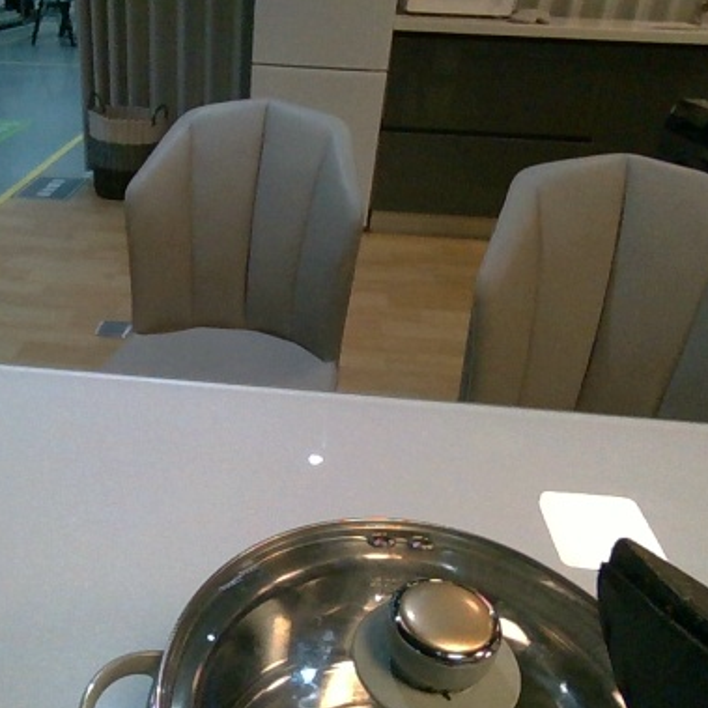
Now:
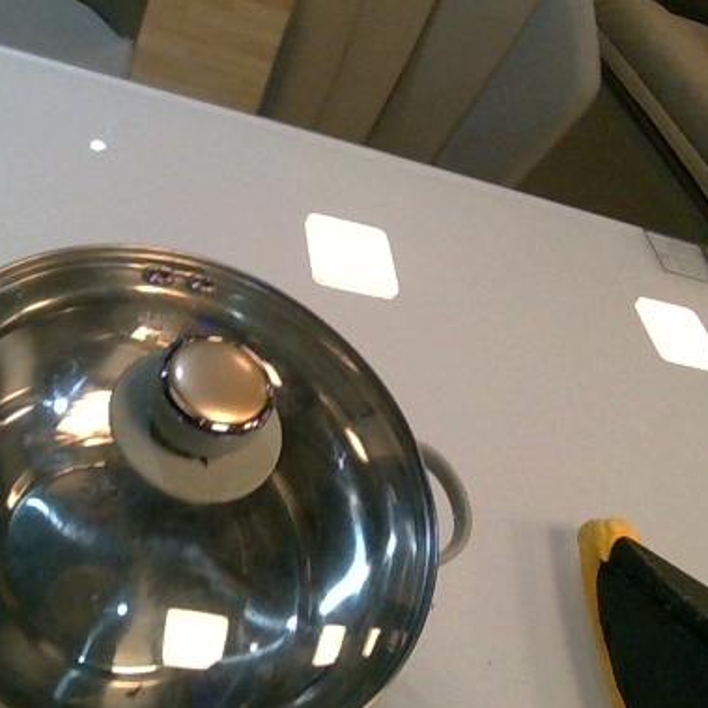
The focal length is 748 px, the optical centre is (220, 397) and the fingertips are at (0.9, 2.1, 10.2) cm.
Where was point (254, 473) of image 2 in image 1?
[498, 706]
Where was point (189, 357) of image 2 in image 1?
[416, 598]
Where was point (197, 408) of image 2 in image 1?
[429, 640]
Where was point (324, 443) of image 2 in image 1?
[563, 682]
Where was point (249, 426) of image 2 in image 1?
[482, 655]
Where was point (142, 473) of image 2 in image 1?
out of view
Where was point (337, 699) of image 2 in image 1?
out of view
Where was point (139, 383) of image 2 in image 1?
[375, 628]
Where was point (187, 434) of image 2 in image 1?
[425, 666]
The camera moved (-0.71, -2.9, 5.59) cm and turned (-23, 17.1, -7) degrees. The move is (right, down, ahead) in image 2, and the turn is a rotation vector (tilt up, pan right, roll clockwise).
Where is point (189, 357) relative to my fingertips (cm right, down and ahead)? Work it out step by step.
In image 1: (416, 598)
Lens distortion: small
With the camera's turn undone = (416, 598) rotated by (23, -17.1, 7) degrees = (178, 297)
Parallax in y = 297 − 357 = -60 px
Pixels from centre = 297 − 397 = -100 px
Depth = (focal length × move down − pixels from centre × move ahead) ÷ parallax = (748 × (-2.9) − (-100) × 5.59) ÷ (-60) = (-2169.2 − (-559)) ÷ (-60) = -1610.2 ÷ (-60) = 26.8 cm
Right of the camera = (x − centre x) × depth ÷ focal length = (189 − 220) × 26.8 ÷ 748 = -1.1 cm
Down from the camera = (y − centre y) × depth ÷ focal length = (357 − 397) × 26.8 ÷ 748 = -1.4 cm
Offset = (right, down, depth) − fingertips = (-1.1, -1.4, 26.8) − (0.9, 2.1, 10.2) = (-2.0, -3.5, 16.6) cm
Between the fingers? no
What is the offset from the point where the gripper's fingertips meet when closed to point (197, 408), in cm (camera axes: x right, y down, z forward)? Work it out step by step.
In image 1: (429, 640)
Lens distortion: small
With the camera's turn undone = (429, 640) rotated by (23, -17.1, 7) degrees = (183, 336)
Parallax in y = 336 − 408 = -72 px
Pixels from centre = 336 − 397 = -61 px
Depth = (focal length × move down − pixels from centre × move ahead) ÷ parallax = (748 × (-2.9) − (-61) × 5.59) ÷ (-72) = (-2169.2 − (-340.99)) ÷ (-72) = -1828.21 ÷ (-72) = 25.4 cm
Right of the camera = (x − centre x) × depth ÷ focal length = (197 − 220) × 25.4 ÷ 748 = -0.8 cm
Down from the camera = (y − centre y) × depth ÷ focal length = (408 − 397) × 25.4 ÷ 748 = 0.4 cm
Offset = (right, down, depth) − fingertips = (-0.8, 0.4, 25.4) − (0.9, 2.1, 10.2) = (-1.7, -1.7, 15.2) cm
Between the fingers? no
